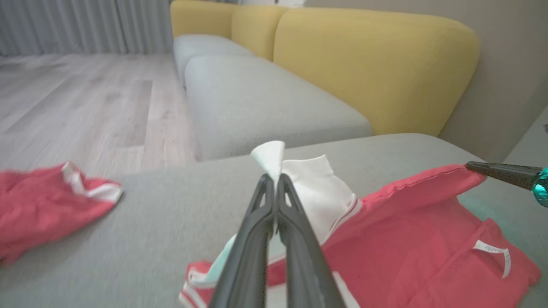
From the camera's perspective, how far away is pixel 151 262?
0.738 ft

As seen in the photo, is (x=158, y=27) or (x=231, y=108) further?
(x=158, y=27)

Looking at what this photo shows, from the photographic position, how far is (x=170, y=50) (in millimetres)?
3028

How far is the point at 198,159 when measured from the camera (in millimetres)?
1009

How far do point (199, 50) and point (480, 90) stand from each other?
1.567 m

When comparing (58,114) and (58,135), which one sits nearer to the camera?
(58,135)

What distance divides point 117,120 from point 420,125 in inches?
62.31

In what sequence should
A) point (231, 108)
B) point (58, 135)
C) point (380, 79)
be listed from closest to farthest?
point (231, 108), point (380, 79), point (58, 135)

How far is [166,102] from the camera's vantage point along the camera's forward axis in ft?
5.084

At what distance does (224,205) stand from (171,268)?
4.06 inches

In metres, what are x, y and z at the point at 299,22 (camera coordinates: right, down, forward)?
(0.145, -0.797, 1.169)

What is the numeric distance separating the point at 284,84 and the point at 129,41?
3.093m

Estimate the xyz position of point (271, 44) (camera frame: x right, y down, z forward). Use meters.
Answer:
(-0.022, -0.874, 1.527)

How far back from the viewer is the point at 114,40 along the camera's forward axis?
8.925 ft

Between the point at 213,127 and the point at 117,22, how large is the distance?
3245 millimetres

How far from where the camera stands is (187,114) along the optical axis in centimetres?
141.5

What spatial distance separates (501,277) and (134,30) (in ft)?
12.643

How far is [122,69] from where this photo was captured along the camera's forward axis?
7.016ft

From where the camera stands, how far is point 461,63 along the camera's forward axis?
647mm

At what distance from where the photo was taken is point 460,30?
0.602 metres

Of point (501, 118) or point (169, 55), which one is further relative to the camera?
point (169, 55)

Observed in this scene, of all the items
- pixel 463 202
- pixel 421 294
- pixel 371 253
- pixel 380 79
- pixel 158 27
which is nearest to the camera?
pixel 421 294

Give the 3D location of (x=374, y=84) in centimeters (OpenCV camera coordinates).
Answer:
(37.2, -29.4, 76.8)
